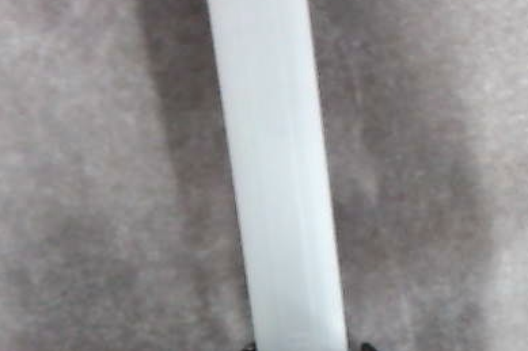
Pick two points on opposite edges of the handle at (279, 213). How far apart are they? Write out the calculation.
Actual span ≈ 1.8 cm
Edge pixels: (238, 219), (331, 207)
Span in the image = sqrt((331 - 238)^2 + (219 - 207)^2) = 94 px
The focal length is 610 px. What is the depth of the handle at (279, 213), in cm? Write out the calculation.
Depth = focal length * actual span / span in the image = 610 * 1.8 / 94 = 11.7 cm
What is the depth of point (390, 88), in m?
0.137
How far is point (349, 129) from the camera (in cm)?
13.5
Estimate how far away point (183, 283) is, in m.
0.131
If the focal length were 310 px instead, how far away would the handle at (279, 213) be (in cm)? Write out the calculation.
Depth = focal length * actual span / span in the image = 310 * 1.8 / 94 = 5.9 cm
